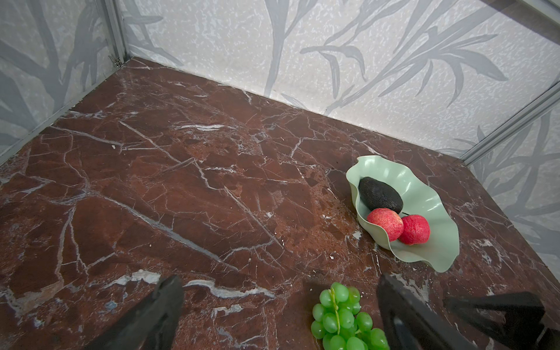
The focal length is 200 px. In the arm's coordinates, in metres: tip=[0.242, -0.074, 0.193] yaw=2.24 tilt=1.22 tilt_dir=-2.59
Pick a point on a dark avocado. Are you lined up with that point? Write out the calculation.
Dark avocado: at (378, 194)
Going straight down, the gripper lands at: (225, 333)
Error right in the picture ≈ 0.255 m
Error up in the picture ≈ 0.204 m
Picture right, in the arm's axes = (cos(yaw), sin(yaw)) = (cos(2.24), sin(2.24)) = (-0.620, 0.784)
Picture up, in the arm's axes = (-sin(yaw), cos(yaw)) = (-0.784, -0.620)
Move = error right · picture right + error up · picture up = 0.255 · (-0.620, 0.784) + 0.204 · (-0.784, -0.620) = (-0.318, 0.073) m
New position = tip + move = (0.242, -0.074) + (-0.318, 0.073) = (-0.076, -0.001) m
Length of the move = √((-0.318)² + 0.073²) = 0.326 m
Lined up (within 0.02 m)? 0.326 ≥ 0.02, so no
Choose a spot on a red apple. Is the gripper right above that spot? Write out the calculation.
Red apple: at (382, 216)
Going straight down, the gripper lands at: (225, 333)
Error right in the picture ≈ 0.242 m
Error up in the picture ≈ 0.155 m
Picture right, in the arm's axes = (cos(yaw), sin(yaw)) = (cos(2.24), sin(2.24)) = (-0.620, 0.784)
Picture up, in the arm's axes = (-sin(yaw), cos(yaw)) = (-0.784, -0.620)
Move = error right · picture right + error up · picture up = 0.242 · (-0.620, 0.784) + 0.155 · (-0.784, -0.620) = (-0.272, 0.094) m
New position = tip + move = (0.242, -0.074) + (-0.272, 0.094) = (-0.030, 0.020) m
Length of the move = √((-0.272)² + 0.094²) = 0.288 m
Lined up (within 0.02 m)? 0.288 ≥ 0.02, so no
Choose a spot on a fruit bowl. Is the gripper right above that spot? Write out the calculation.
Fruit bowl: at (438, 252)
Going straight down, the gripper lands at: (225, 333)
Error right in the picture ≈ 0.339 m
Error up in the picture ≈ 0.107 m
Picture right, in the arm's axes = (cos(yaw), sin(yaw)) = (cos(2.24), sin(2.24)) = (-0.620, 0.784)
Picture up, in the arm's axes = (-sin(yaw), cos(yaw)) = (-0.784, -0.620)
Move = error right · picture right + error up · picture up = 0.339 · (-0.620, 0.784) + 0.107 · (-0.784, -0.620) = (-0.294, 0.199) m
New position = tip + move = (0.242, -0.074) + (-0.294, 0.199) = (-0.052, 0.125) m
Length of the move = √((-0.294)² + 0.199²) = 0.355 m
Lined up (within 0.02 m)? 0.355 ≥ 0.02, so no
